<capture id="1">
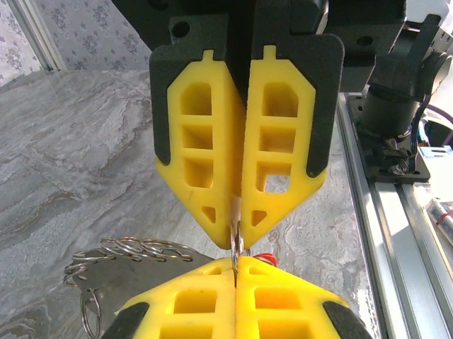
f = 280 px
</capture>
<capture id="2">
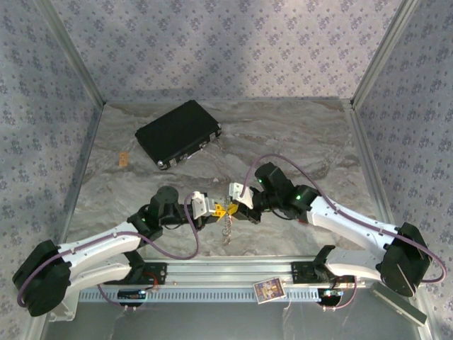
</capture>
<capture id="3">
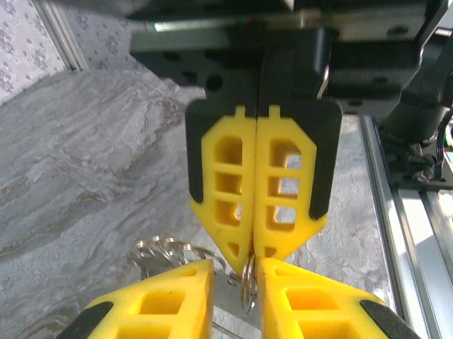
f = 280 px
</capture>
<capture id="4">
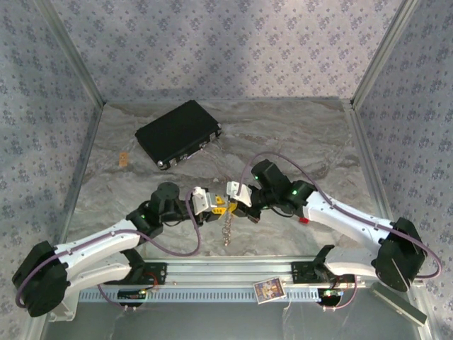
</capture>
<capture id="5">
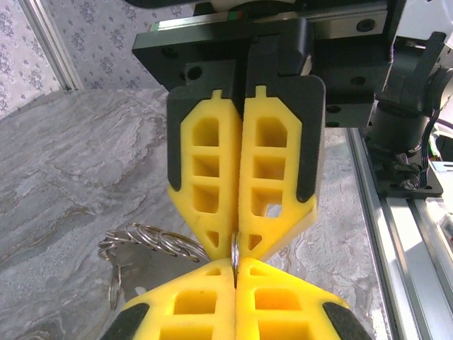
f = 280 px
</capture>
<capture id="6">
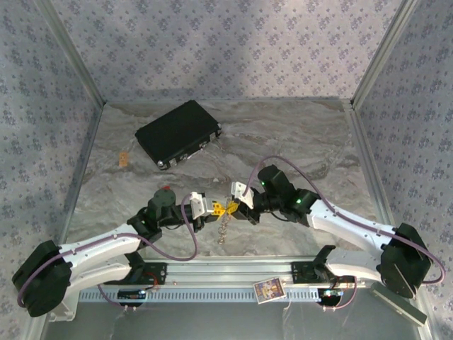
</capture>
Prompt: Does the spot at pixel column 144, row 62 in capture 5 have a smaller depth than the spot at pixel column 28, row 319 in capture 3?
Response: yes

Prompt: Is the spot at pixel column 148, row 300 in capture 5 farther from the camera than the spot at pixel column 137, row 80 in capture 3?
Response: no

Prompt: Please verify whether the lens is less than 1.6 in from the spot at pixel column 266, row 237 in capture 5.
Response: no

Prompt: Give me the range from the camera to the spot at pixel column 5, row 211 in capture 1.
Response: 13.2 in

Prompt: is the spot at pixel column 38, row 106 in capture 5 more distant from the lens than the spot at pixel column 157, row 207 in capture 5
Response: yes

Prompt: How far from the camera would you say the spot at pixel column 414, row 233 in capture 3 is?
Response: 11.1 in

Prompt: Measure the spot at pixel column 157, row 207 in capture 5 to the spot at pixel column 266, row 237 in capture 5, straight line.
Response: 11.0 in

